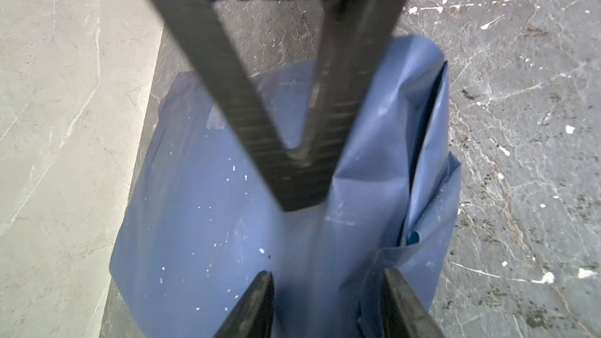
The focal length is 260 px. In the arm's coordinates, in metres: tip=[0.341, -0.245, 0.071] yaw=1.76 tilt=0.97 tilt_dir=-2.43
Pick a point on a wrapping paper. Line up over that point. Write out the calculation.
Wrapping paper: at (206, 210)
Spot straight below the gripper: (329, 291)
Offset right in the picture ≈ -0.068 m
Offset up in the picture ≈ 0.029 m
Picture right, in the arm's axes = (cos(yaw), sin(yaw)) = (cos(1.76), sin(1.76)) = (-0.188, 0.982)
Picture up, in the arm's axes = (-sin(yaw), cos(yaw)) = (-0.982, -0.188)
Move = offset right · picture right + offset up · picture up = -0.068 · (-0.188, 0.982) + 0.029 · (-0.982, -0.188) = (-0.016, -0.072) m
Target = tip + move = (0.341, -0.245) + (-0.016, -0.072) = (0.325, -0.317) m
Length of the move = √((-0.016)² + (-0.072)²) = 0.074 m
Lined up before the move (within 0.02 m)? 0.074 ≥ 0.02, so no
